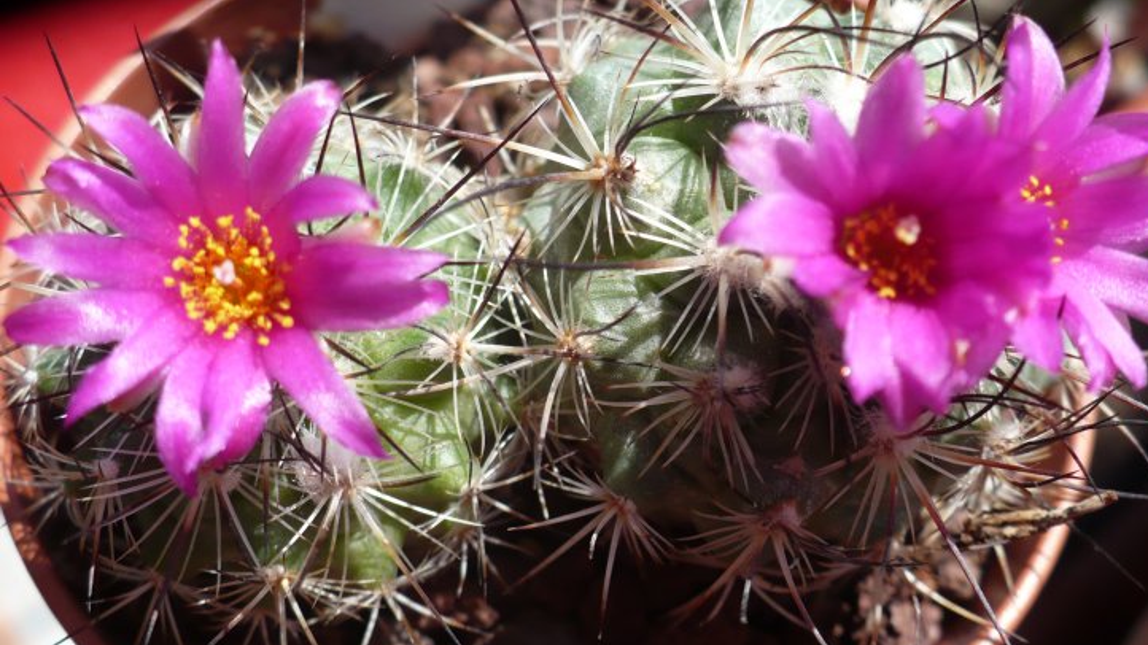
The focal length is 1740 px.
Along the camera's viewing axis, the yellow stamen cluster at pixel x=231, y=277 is 106 millimetres out.
